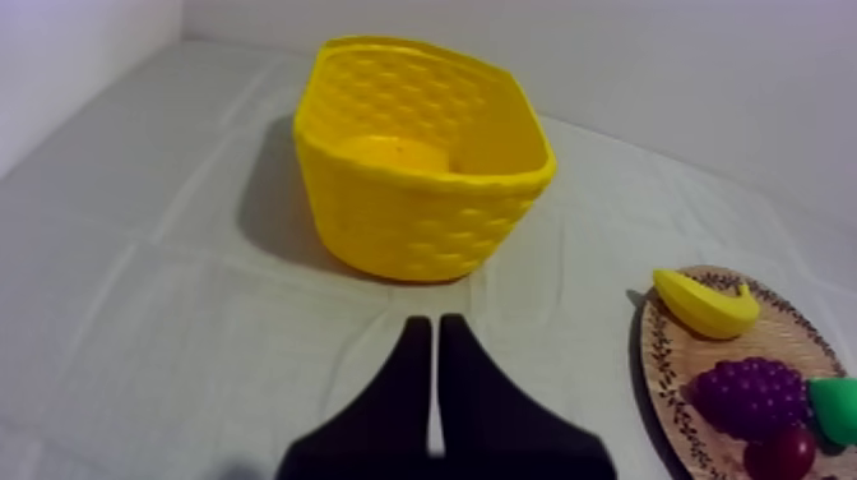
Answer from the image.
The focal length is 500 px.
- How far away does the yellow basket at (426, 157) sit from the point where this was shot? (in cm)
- ~51.9 centimeters
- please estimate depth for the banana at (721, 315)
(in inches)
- ~15.5 inches
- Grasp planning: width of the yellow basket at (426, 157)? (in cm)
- ~17.5 centimeters
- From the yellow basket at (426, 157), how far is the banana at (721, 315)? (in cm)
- ~33.8 centimeters
